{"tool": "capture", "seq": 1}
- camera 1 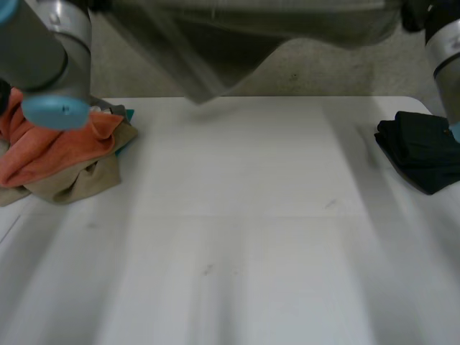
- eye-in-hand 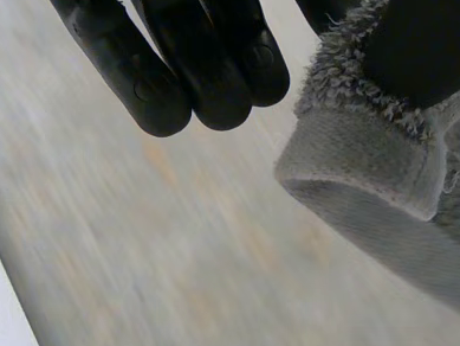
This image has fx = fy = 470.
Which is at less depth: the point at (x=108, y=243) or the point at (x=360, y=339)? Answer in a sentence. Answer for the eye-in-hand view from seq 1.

The closer one is the point at (x=360, y=339).

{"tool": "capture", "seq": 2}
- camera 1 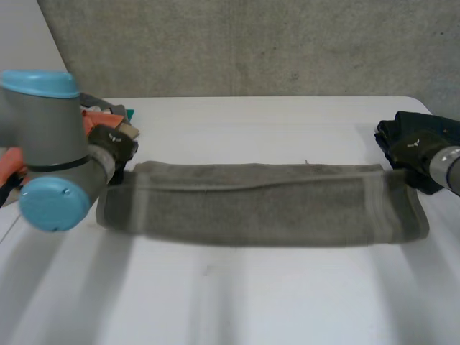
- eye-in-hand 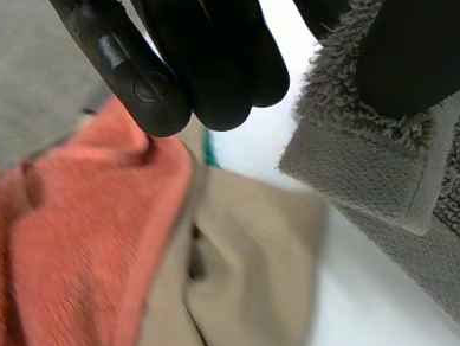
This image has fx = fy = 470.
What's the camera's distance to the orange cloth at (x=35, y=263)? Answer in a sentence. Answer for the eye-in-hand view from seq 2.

It's roughly 0.268m from the lens.

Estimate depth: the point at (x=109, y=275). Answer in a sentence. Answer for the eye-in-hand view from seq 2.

It's about 0.257m away.

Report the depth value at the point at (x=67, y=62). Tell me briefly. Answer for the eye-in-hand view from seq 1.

0.640m from the camera.

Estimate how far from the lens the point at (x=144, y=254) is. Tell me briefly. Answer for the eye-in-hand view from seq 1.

Somewhere near 0.565m.

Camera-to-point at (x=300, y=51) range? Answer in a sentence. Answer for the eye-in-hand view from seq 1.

The point at (x=300, y=51) sits about 0.556m away.

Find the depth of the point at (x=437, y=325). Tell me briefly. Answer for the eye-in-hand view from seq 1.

0.467m from the camera.

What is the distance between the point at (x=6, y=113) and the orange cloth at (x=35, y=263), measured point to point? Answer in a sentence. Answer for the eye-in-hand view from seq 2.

It's about 0.417m.

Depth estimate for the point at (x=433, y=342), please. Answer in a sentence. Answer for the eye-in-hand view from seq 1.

I'd say 0.465m.

